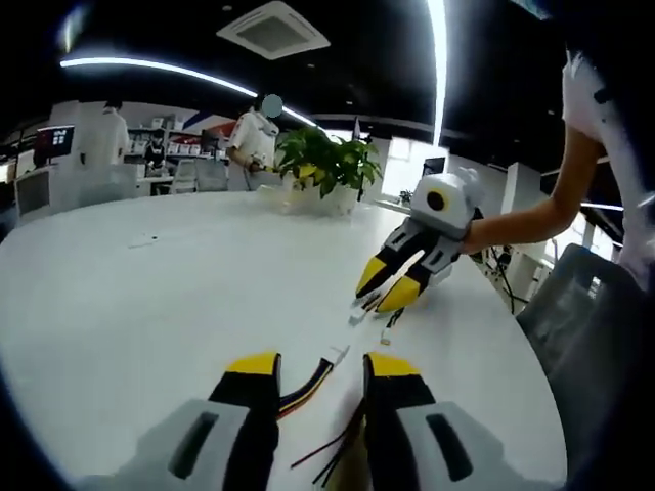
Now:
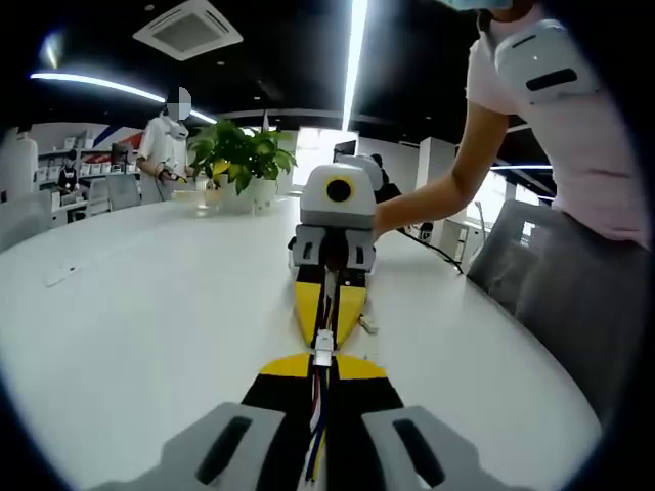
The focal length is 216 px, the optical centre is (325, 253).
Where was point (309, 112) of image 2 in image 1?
[401, 122]
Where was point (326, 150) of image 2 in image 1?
[417, 164]
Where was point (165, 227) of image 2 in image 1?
[248, 217]
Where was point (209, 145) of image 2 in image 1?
[297, 147]
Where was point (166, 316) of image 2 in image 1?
[232, 293]
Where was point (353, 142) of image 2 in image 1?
[442, 159]
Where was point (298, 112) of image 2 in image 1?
[390, 121]
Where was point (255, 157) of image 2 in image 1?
[341, 164]
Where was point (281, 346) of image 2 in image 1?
[318, 337]
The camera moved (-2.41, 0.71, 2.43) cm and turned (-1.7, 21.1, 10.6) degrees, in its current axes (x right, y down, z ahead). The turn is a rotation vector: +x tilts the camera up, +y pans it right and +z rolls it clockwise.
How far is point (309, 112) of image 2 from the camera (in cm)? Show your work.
In image 1: (401, 122)
Lens distortion: too large to triangulate
Depth ≈ 448.1 cm
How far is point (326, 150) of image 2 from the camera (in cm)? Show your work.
In image 1: (417, 164)
Lens distortion: too large to triangulate
Depth ≈ 529.9 cm
